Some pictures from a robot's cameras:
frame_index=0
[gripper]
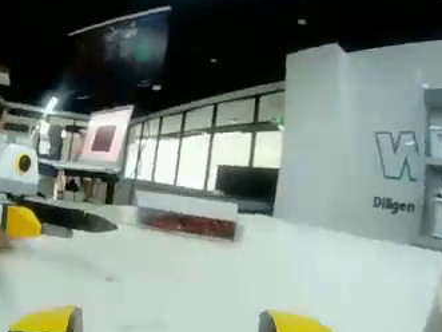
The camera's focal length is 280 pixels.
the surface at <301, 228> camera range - 0.96 meters
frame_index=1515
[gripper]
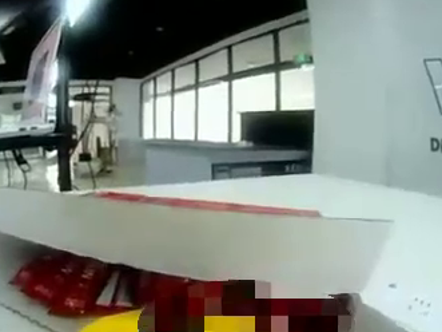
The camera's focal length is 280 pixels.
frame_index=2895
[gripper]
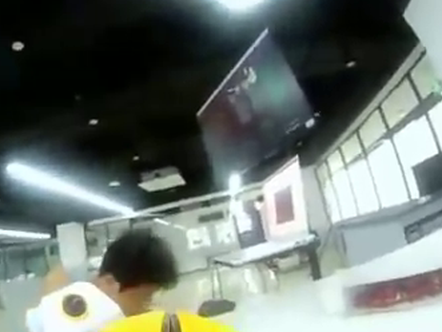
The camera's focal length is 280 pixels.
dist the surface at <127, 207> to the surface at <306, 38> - 3.80 meters
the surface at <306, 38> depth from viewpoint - 2.53 meters
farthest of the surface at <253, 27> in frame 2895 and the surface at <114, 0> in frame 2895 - the surface at <253, 27> in frame 2895
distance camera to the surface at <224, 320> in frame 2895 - 0.57 meters
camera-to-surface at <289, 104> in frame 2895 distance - 0.81 meters
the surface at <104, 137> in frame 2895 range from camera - 3.13 meters
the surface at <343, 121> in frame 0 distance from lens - 2.57 meters
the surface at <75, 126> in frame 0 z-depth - 4.70 meters
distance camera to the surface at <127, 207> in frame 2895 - 4.63 meters
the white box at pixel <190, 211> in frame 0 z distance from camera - 0.64 meters
